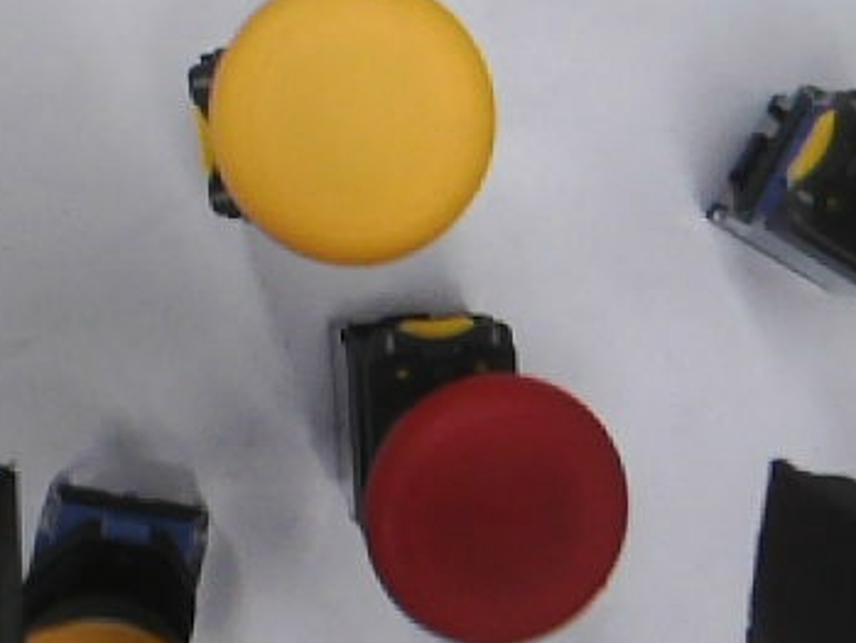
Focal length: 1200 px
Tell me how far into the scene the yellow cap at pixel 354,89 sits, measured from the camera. 15.9 centimetres
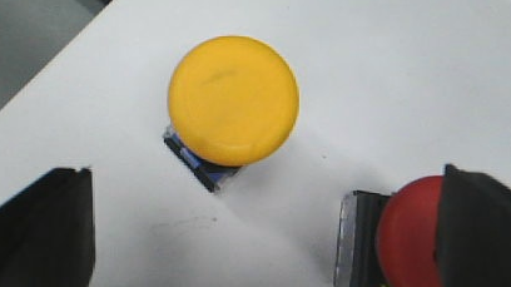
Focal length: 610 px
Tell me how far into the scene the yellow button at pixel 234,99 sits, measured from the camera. 17.5 centimetres
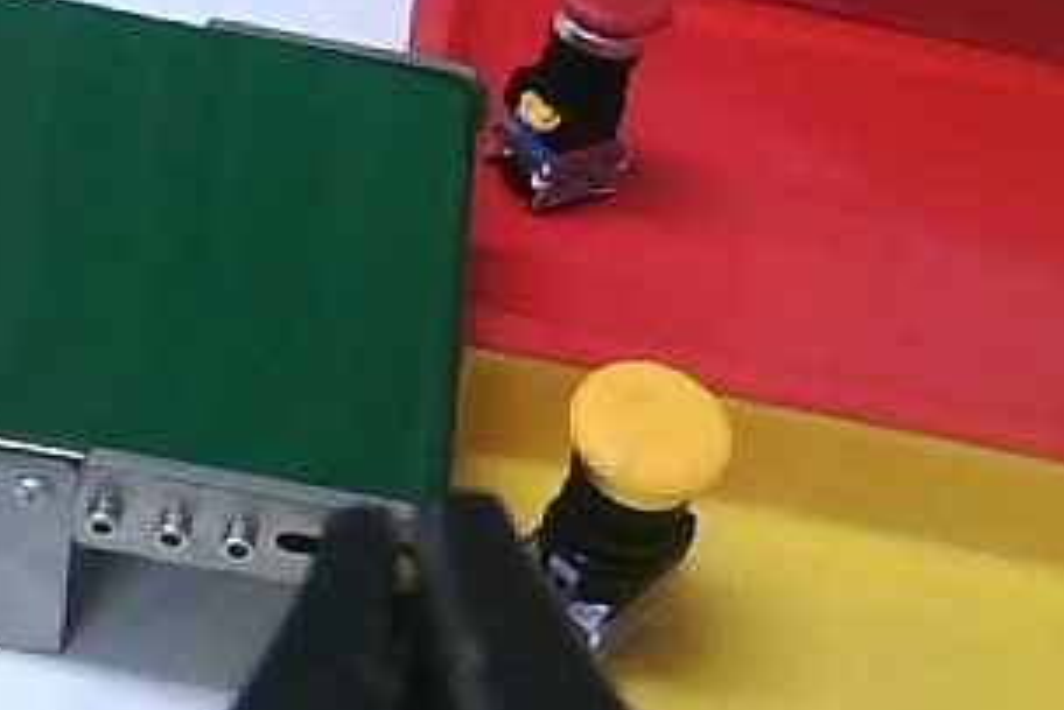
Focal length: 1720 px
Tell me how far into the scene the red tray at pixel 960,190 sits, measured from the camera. 58.7 centimetres
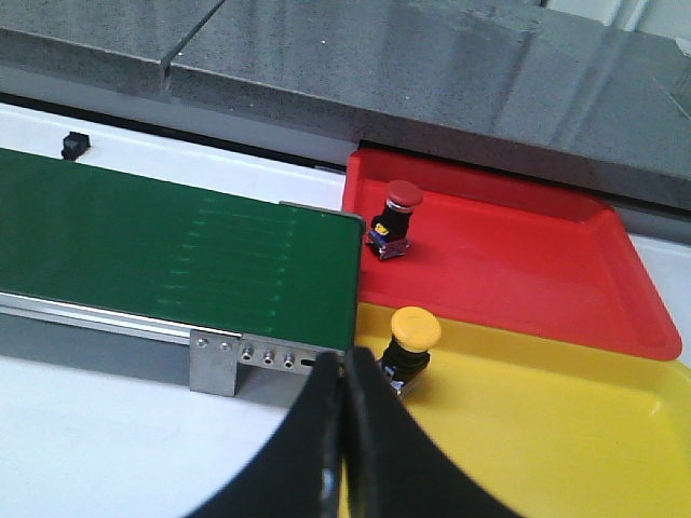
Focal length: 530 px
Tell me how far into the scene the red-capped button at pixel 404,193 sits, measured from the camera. 50.3 centimetres
